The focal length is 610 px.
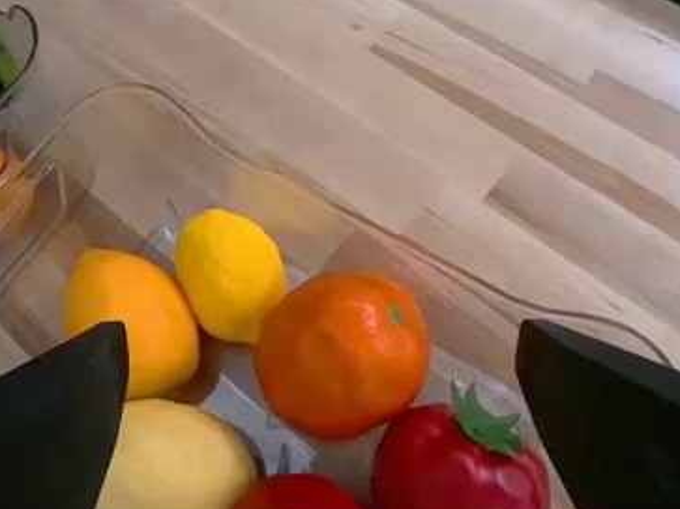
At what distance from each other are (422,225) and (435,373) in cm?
8.1

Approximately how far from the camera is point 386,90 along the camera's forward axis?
371 mm

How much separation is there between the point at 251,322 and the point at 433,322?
3.77 inches

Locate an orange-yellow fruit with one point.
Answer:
(130, 320)

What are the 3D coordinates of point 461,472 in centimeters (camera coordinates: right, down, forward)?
(4.4, 8.1, 23.3)

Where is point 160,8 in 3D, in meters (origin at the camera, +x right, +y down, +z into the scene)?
(-0.121, -0.166, 0.394)

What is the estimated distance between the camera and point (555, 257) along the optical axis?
334 mm

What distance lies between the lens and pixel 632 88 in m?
0.37

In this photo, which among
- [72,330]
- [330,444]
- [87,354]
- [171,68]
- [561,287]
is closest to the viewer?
[87,354]

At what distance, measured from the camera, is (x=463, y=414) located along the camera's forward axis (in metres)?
0.25

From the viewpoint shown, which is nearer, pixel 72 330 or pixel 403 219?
pixel 72 330

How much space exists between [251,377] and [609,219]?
208 mm

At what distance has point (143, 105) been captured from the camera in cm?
36.7

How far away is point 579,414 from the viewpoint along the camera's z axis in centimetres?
9.3

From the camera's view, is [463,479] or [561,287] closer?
[463,479]

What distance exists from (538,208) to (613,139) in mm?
63

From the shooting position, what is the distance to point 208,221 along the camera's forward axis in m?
0.29

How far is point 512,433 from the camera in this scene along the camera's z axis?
24.5 centimetres
